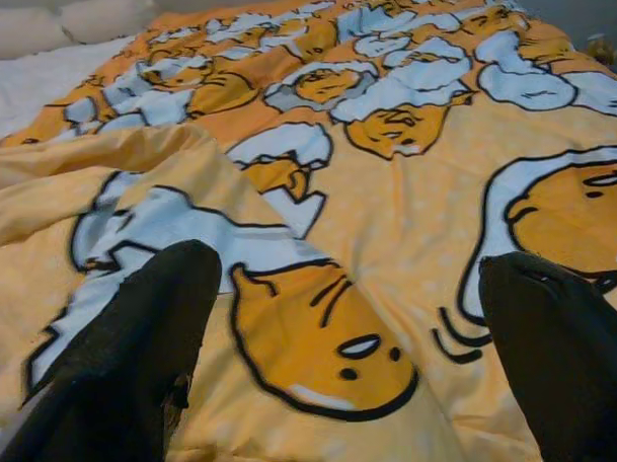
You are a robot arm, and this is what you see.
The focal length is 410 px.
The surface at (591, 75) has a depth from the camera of 51.5cm.
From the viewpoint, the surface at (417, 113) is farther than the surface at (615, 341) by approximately 44.1cm.
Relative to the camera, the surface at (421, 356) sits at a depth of 27.1cm.
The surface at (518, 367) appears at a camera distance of 8.3cm.
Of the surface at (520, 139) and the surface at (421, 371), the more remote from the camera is the surface at (520, 139).
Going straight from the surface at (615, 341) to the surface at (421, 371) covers 21.7cm.
